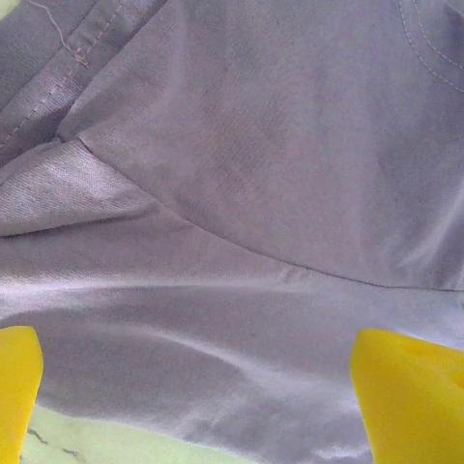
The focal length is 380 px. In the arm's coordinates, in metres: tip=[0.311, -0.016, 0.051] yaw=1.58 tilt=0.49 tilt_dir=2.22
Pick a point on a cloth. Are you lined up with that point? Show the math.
Cloth: pixel (203, 190)
Going straight down, the gripper lands at: (151, 290)
Error right in the image ≈ 0.018 m
Error up in the image ≈ 0.034 m
Image right, in the arm's axes = (cos(yaw), sin(yaw)) = (cos(1.58), sin(1.58)) = (-0.009, 1.000)
Image up, in the arm's axes = (-sin(yaw), cos(yaw)) = (-1.000, -0.009)
Move = error right × image right + error up × image up = 0.018 × (-0.009, 1.000) + 0.034 × (-1.000, -0.009) = (-0.034, 0.018) m
New position = tip + move = (0.311, -0.016) + (-0.034, 0.018) = (0.277, 0.002) m
Length of the move = √((-0.034)² + 0.018²) = 0.038 m
Lined up (within 0.02 m)? 0.038 ≥ 0.02, so no
